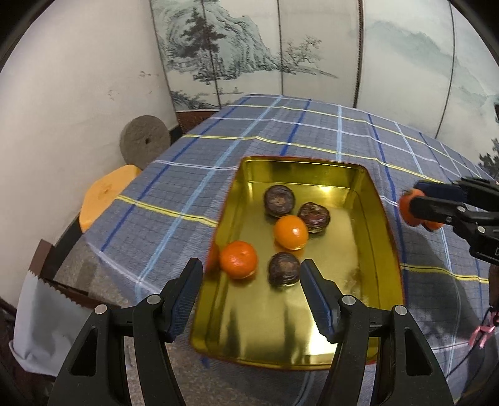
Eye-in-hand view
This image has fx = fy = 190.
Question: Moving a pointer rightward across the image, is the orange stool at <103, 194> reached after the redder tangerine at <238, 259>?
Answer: No

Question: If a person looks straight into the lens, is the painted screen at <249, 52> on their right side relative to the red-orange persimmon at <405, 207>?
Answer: Yes

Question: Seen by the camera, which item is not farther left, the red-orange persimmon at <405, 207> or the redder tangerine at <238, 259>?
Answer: The red-orange persimmon

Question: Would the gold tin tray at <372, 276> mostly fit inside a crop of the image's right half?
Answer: Yes

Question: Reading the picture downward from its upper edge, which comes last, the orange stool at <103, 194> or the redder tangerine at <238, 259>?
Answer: The redder tangerine

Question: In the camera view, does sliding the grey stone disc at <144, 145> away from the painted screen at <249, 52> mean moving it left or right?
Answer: Left

